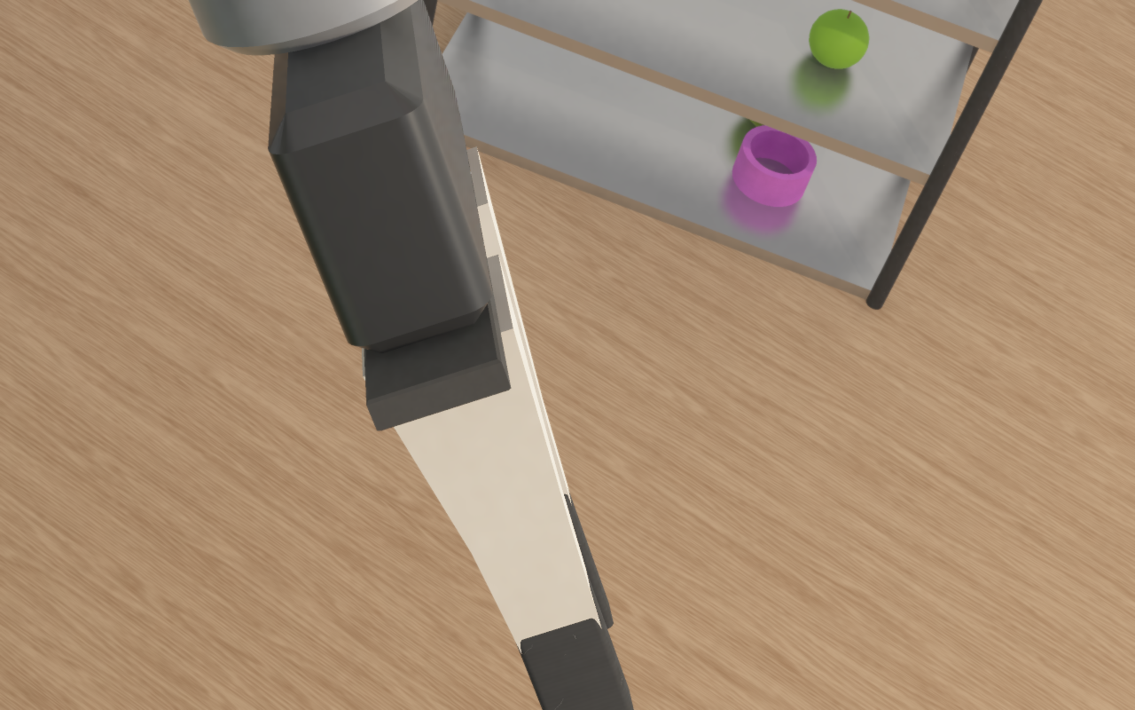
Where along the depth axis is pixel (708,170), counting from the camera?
Estimated at 2.22 m.
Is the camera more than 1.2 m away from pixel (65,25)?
yes
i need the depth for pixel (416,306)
That's 0.28 m.
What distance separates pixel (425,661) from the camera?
About 1.72 m.
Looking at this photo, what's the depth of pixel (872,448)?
Estimated at 2.01 m.
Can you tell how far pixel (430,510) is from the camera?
About 1.84 m.
